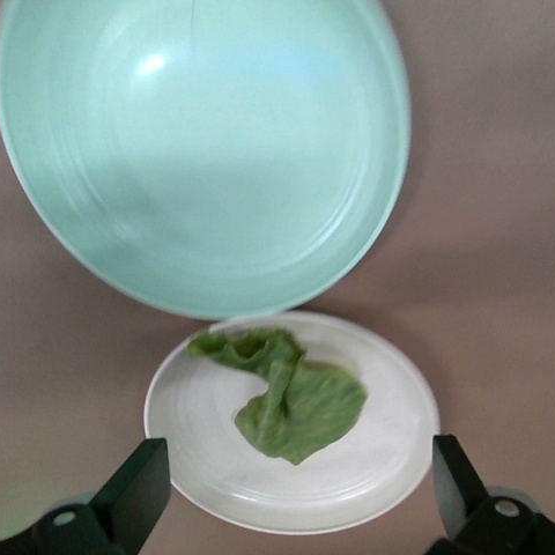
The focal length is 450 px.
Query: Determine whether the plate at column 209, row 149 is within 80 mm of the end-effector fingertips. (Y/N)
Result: N.
